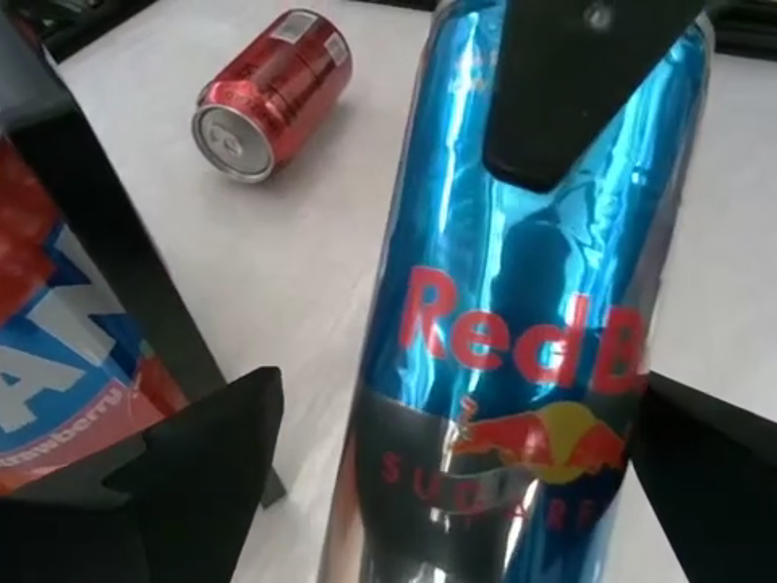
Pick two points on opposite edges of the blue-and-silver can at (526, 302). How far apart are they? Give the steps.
Actual size: about 4.4 cm
Edges: (380, 273), (648, 327)
Size in pixels = sqrt((648 - 380)^2 + (327 - 273)^2) = 273 px
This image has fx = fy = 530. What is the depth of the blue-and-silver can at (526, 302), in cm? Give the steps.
Depth = focal length * actual size / size in pixels = 530 * 4.4 / 273 = 8.5 cm
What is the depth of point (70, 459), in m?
0.129
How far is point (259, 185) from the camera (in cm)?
34.9
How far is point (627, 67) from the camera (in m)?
0.070
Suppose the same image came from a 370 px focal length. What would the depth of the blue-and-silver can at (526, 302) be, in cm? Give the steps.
Depth = focal length * actual size / size in pixels = 370 * 4.4 / 273 = 6.0 cm
